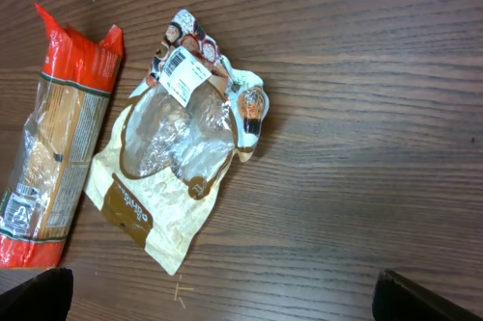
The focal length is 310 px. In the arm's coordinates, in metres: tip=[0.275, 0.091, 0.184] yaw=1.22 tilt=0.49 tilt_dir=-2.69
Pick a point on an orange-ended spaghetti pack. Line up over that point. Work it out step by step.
Orange-ended spaghetti pack: at (82, 62)
Going straight down, the gripper lands at: (301, 192)
Gap right in the picture ~ -0.204 m
Gap up in the picture ~ 0.121 m
Picture right, in the arm's axes = (cos(yaw), sin(yaw)) = (cos(1.22), sin(1.22)) = (0.344, 0.939)
Picture up, in the arm's axes = (-sin(yaw), cos(yaw)) = (-0.939, 0.344)
Move = gap right * picture right + gap up * picture up = -0.204 * (0.344, 0.939) + 0.121 * (-0.939, 0.344) = (-0.184, -0.150) m
Goal = tip + move = (0.275, 0.091) + (-0.184, -0.150) = (0.091, -0.059) m
Distance to move = sqrt((-0.184)**2 + (-0.150)**2) = 0.237 m
Already lined up (within 0.02 m)? 0.237 >= 0.02, so no
